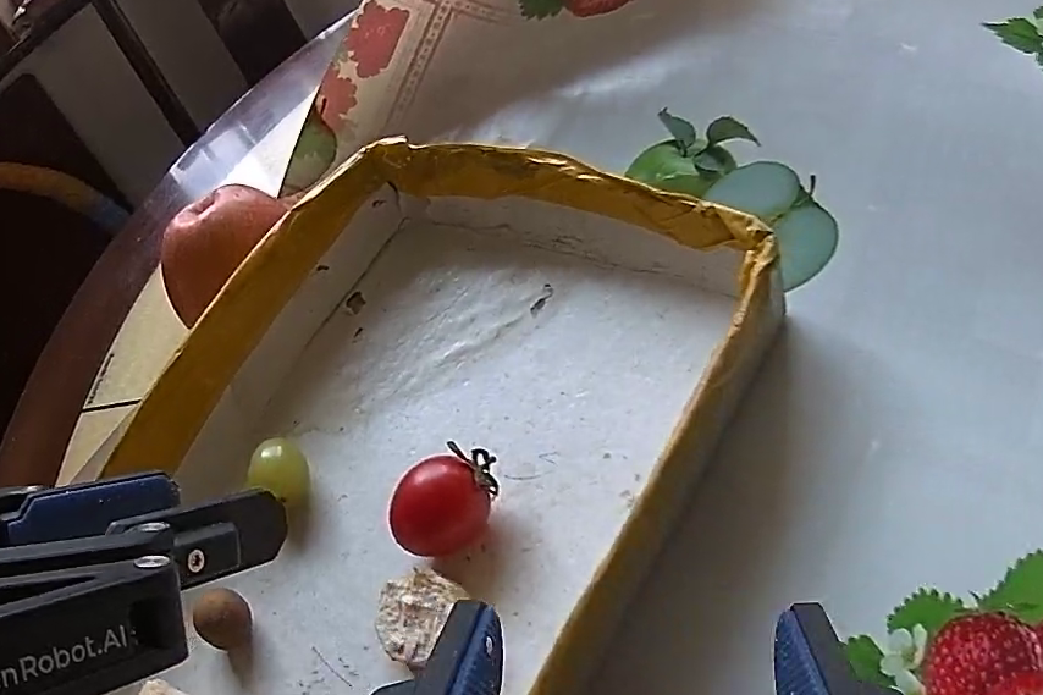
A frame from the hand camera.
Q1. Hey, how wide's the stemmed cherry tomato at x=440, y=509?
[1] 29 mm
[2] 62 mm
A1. 1

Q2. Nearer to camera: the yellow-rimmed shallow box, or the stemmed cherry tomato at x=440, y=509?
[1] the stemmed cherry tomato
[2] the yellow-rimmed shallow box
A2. 1

